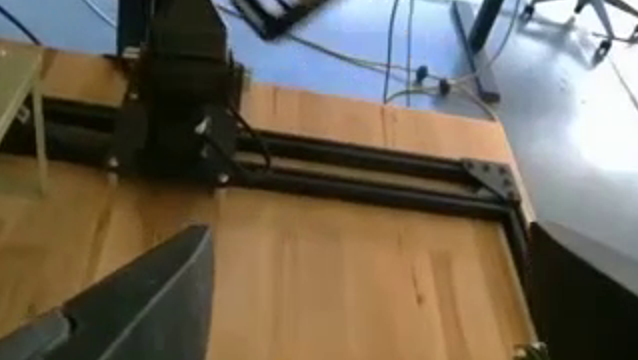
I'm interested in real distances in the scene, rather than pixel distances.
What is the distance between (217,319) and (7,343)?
1.648ft

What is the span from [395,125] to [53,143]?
1.300ft

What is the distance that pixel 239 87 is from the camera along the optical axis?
75.5 cm

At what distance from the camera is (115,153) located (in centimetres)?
62.8

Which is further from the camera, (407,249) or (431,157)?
(431,157)

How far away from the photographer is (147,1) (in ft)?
2.840

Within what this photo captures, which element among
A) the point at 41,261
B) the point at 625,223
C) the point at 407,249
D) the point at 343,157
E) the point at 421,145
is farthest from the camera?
the point at 625,223

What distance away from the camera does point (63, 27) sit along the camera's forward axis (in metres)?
2.031

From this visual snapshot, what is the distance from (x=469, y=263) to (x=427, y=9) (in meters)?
2.472

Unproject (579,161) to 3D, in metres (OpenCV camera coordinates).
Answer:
(0.958, -0.072, 2.383)

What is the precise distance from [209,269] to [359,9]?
2.823 m

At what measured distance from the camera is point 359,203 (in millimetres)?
694

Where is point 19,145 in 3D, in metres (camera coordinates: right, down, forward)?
(-0.295, -0.035, 0.634)

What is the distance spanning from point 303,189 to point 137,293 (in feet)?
1.985

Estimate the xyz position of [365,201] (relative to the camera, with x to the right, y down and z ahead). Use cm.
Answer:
(4.9, 2.1, 69.4)

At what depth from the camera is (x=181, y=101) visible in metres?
0.625

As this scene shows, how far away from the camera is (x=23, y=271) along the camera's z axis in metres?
0.547

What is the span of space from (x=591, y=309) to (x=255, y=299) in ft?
1.664

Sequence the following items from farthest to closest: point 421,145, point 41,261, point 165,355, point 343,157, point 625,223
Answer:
point 625,223
point 421,145
point 343,157
point 41,261
point 165,355

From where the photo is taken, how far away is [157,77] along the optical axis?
1.890 feet

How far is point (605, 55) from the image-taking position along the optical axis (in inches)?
120.17

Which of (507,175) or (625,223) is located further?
(625,223)

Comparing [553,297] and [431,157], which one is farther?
[431,157]
